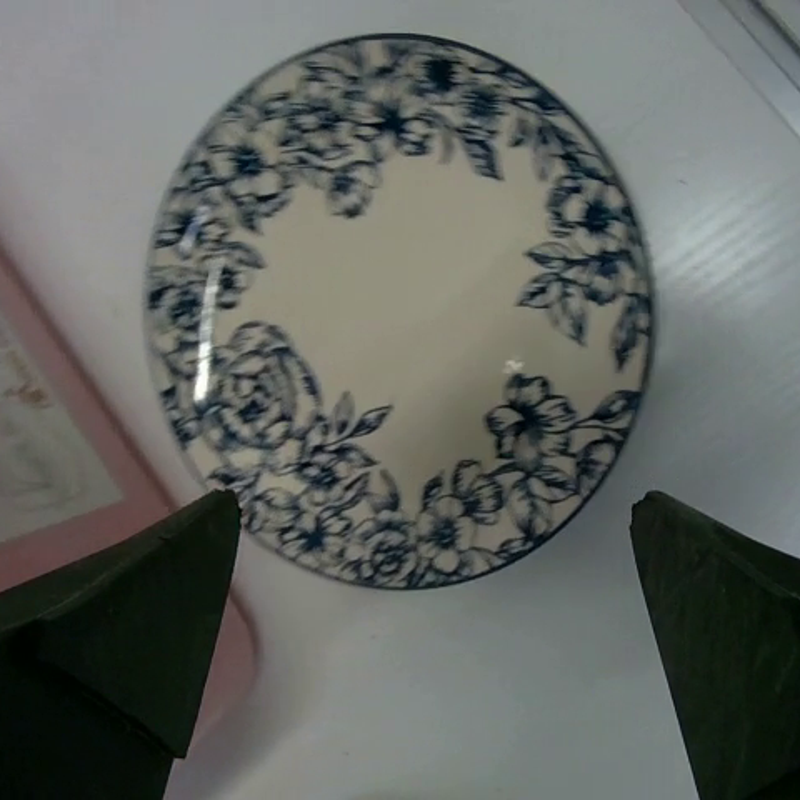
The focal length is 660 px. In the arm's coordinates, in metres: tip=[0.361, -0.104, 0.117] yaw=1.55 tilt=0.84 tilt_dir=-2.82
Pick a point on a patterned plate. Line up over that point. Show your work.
Patterned plate: pixel (399, 279)
Spot straight below the gripper: (539, 441)
Offset right in the picture ≈ -0.058 m
Offset up in the picture ≈ 0.065 m
Picture right, in the arm's axes = (cos(yaw), sin(yaw)) = (cos(1.55), sin(1.55)) = (0.021, 1.000)
Picture up, in the arm's axes = (-sin(yaw), cos(yaw)) = (-1.000, 0.021)
Move = offset right × picture right + offset up × picture up = -0.058 × (0.021, 1.000) + 0.065 × (-1.000, 0.021) = (-0.066, -0.057) m
New position = tip + move = (0.361, -0.104) + (-0.066, -0.057) = (0.295, -0.161) m
Distance to move = √((-0.066)² + (-0.057)²) = 0.087 m
Lined up before moving (within 0.02 m)? 0.087 ≥ 0.02, so no
